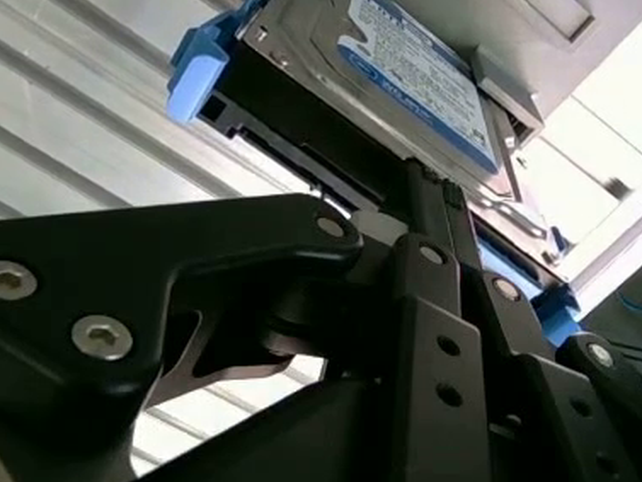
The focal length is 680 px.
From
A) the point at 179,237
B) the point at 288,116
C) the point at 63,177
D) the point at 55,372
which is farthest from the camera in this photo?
the point at 63,177

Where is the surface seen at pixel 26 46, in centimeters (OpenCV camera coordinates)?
(-13.2, -8.7, 31.4)

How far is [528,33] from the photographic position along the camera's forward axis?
10.95 inches

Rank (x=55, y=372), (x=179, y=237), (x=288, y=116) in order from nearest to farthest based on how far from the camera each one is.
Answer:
(x=55, y=372), (x=179, y=237), (x=288, y=116)

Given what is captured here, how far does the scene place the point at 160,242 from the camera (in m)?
0.094

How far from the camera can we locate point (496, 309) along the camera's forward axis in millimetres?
111

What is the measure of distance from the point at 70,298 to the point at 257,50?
8.4cm

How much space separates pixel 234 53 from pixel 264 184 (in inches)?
7.52

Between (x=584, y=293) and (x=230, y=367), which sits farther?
(x=584, y=293)

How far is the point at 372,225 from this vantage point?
0.428 feet

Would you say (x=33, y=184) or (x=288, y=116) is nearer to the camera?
(x=288, y=116)

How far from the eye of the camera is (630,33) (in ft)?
0.906

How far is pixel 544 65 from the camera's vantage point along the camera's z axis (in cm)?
28.5

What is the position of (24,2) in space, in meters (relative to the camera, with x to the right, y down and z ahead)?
(-0.128, -0.104, 0.304)

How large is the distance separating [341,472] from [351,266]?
43 millimetres

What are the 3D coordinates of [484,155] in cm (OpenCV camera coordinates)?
(4.8, -2.5, 19.6)

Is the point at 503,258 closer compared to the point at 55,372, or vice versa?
the point at 55,372

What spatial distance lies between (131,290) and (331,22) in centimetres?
13.2

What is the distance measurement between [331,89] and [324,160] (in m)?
0.017

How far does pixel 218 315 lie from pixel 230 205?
0.057 ft

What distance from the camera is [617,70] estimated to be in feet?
0.955

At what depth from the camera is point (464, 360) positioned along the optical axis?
9.1 centimetres

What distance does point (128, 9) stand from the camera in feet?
0.986
